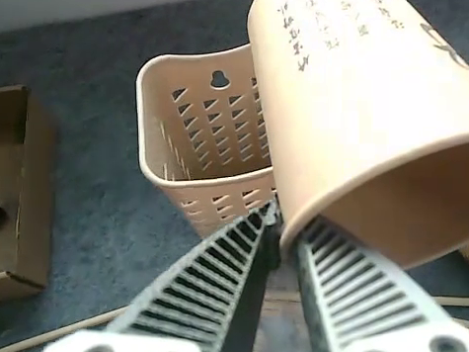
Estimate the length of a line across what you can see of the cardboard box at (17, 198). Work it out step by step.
Real span ≈ 16.1 cm
Edge pixels: (17, 86), (17, 297)
Span in pixels = 297 - 86 = 211 px
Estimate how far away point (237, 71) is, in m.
0.26
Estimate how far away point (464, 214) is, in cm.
15.0
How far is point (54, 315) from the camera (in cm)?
32.7
